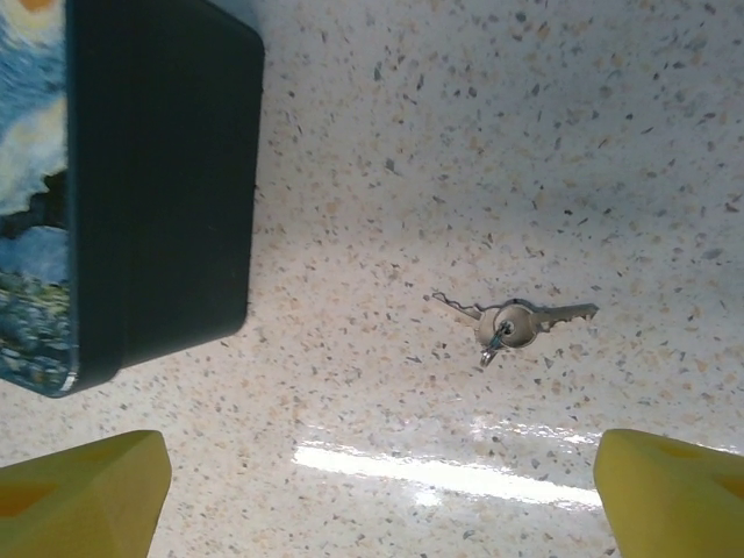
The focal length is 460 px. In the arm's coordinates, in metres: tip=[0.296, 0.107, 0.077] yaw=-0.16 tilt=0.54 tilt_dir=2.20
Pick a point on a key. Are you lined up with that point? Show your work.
Key: pixel (513, 323)
Going straight down, the gripper lands at: (457, 367)
Error right in the image: about 0.018 m
Error up in the image: about 0.017 m
Image right, in the arm's axes = (cos(yaw), sin(yaw)) = (cos(-0.16), sin(-0.16)) = (0.987, -0.159)
Image up, in the arm's axes = (-sin(yaw), cos(yaw)) = (0.159, 0.987)
Move = error right * image right + error up * image up = 0.018 * (0.987, -0.159) + 0.017 * (0.159, 0.987) = (0.020, 0.014) m
Goal = tip + move = (0.296, 0.107) + (0.020, 0.014) = (0.316, 0.121) m
Distance to move = sqrt(0.020^2 + 0.014^2) = 0.024 m
Lined up (within 0.02 m)? 0.024 >= 0.02, so no
